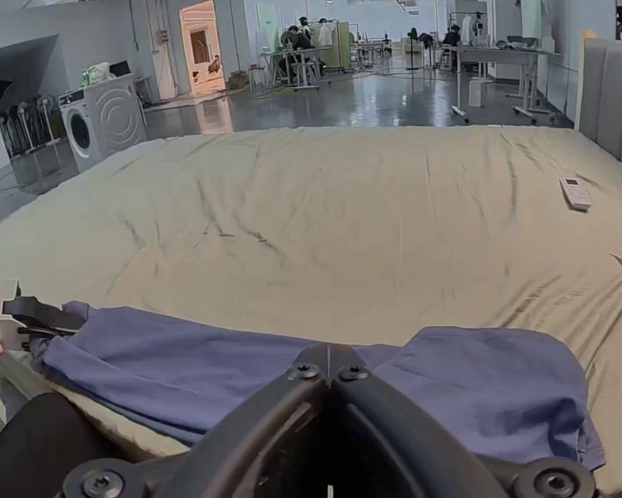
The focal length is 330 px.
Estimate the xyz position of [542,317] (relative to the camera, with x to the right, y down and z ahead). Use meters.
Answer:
(0.284, 0.095, 0.340)

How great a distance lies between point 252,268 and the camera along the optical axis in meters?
0.509

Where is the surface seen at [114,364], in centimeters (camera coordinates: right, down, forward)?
(-23.7, 14.6, 34.3)

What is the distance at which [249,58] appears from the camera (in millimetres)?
5957

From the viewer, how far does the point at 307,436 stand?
81mm

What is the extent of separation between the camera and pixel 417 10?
5.260 m

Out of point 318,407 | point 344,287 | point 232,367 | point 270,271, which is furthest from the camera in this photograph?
point 270,271

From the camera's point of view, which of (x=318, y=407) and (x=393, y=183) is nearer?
(x=318, y=407)

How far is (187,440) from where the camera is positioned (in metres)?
0.276

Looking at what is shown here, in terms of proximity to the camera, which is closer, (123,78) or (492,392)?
(492,392)

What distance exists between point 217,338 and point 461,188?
0.554m

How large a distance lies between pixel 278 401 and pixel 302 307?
350mm

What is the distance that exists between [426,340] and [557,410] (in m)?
0.150

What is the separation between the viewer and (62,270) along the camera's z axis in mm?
560

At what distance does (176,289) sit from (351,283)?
26.5 centimetres

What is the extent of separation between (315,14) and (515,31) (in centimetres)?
414.1

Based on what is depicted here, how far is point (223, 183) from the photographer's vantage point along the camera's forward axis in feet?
2.653

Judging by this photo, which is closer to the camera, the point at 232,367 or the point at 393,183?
the point at 232,367

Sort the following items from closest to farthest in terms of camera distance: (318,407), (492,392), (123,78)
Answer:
(318,407) < (492,392) < (123,78)

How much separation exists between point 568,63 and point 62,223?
4.129 m

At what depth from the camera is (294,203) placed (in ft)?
2.201

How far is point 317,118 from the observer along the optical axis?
3478 mm

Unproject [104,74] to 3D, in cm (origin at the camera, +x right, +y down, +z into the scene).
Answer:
(-198.7, -155.8, 240.9)
